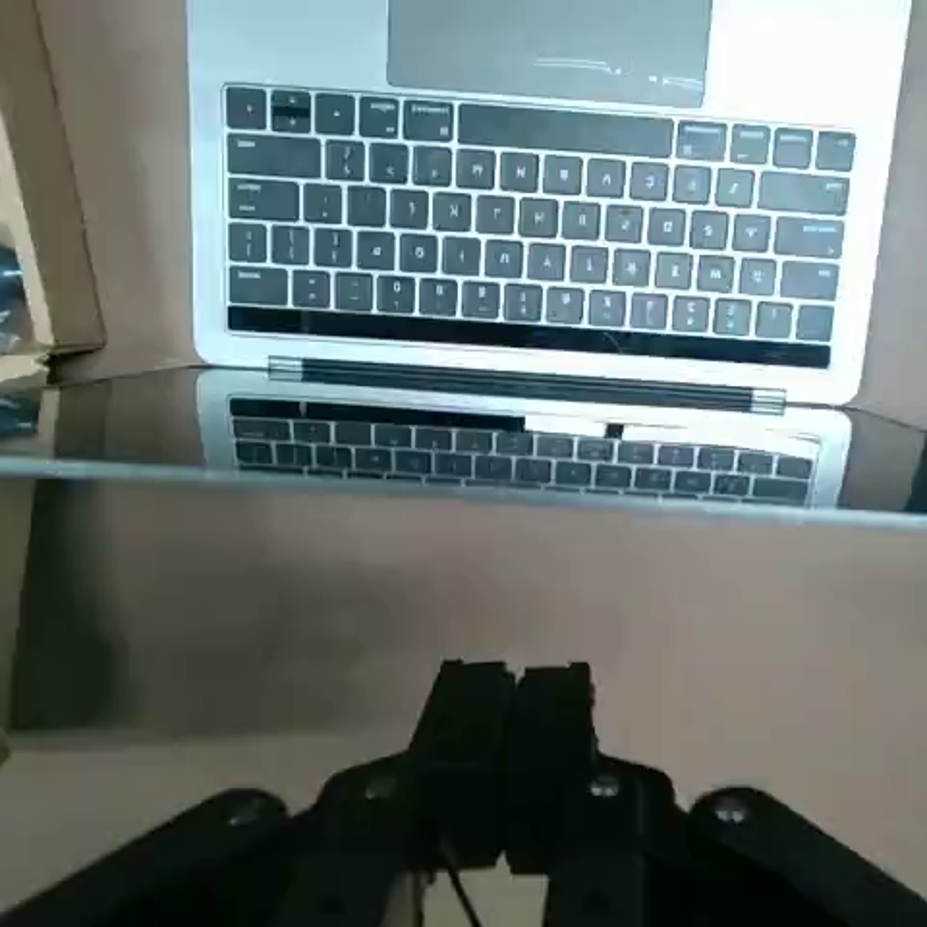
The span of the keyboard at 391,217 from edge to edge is 10.1 cm.
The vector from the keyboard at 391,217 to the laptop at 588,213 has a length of 8.7 cm.
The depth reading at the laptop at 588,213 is 32.8 cm.
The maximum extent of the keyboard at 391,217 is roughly 27.3 cm.
